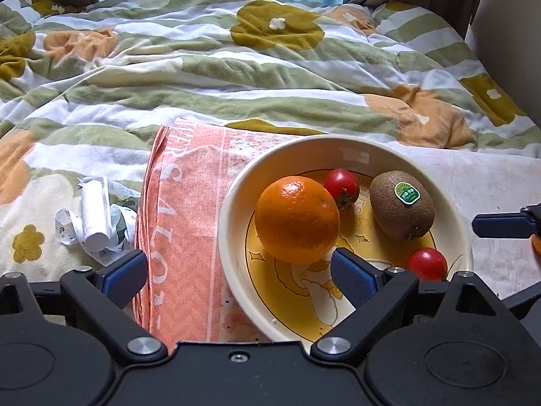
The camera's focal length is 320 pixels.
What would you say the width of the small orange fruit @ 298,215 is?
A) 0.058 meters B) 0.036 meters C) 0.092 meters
A) 0.058 meters
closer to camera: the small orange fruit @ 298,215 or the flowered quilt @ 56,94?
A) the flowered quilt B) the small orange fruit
B) the small orange fruit
